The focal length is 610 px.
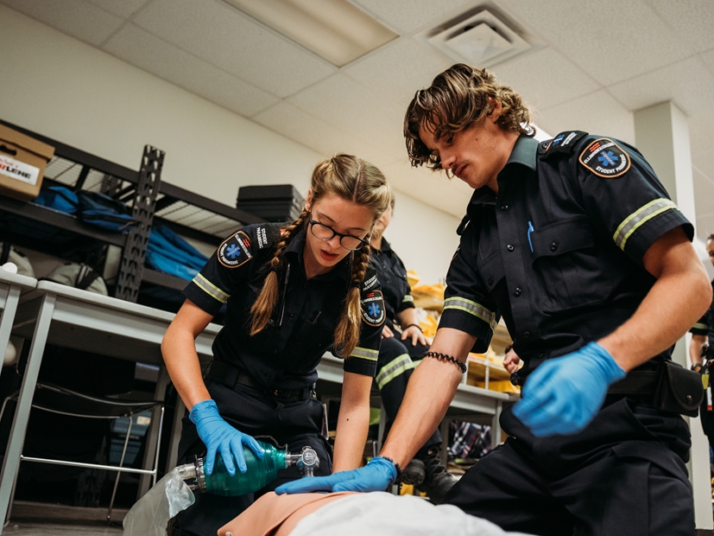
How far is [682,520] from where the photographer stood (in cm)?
92

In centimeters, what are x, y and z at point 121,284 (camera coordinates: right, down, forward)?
(-110, 8, 284)

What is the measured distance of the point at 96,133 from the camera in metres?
3.86

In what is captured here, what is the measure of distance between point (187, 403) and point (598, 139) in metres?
1.07

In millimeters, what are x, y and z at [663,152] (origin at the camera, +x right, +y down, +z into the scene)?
(1987, -747, 3982)

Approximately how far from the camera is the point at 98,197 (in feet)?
9.80

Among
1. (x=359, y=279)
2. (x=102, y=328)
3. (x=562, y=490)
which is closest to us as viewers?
(x=562, y=490)

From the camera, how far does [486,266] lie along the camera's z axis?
1.26 metres

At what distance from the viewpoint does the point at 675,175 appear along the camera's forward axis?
12.8 feet

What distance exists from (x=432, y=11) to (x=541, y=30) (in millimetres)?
630

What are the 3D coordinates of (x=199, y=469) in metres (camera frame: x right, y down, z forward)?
(-0.35, 0.45, 1.37)

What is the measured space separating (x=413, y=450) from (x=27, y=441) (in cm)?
228

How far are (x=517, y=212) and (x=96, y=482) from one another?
9.75 feet

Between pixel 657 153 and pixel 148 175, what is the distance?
3173mm

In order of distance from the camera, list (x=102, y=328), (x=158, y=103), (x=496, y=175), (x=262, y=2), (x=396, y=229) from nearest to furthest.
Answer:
(x=496, y=175) < (x=102, y=328) < (x=262, y=2) < (x=158, y=103) < (x=396, y=229)

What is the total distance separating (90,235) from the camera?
9.25 feet

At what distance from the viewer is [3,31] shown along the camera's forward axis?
356cm

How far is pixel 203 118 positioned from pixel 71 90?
2.94ft

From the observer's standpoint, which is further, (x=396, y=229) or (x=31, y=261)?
(x=396, y=229)

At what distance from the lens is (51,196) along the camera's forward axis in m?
2.98

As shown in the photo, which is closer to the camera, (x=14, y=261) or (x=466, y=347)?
(x=466, y=347)

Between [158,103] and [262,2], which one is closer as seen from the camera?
[262,2]

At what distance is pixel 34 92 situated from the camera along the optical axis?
365 cm
